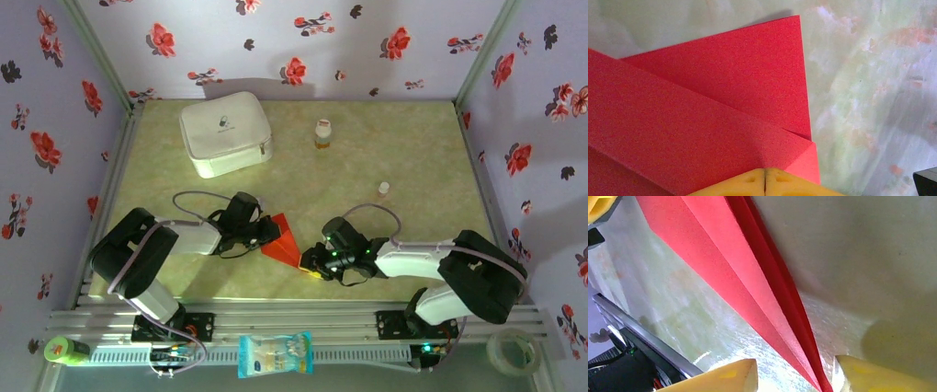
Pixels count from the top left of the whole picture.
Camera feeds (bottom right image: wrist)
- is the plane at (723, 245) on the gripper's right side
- no
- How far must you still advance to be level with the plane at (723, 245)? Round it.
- 0.03 m along the approach axis.
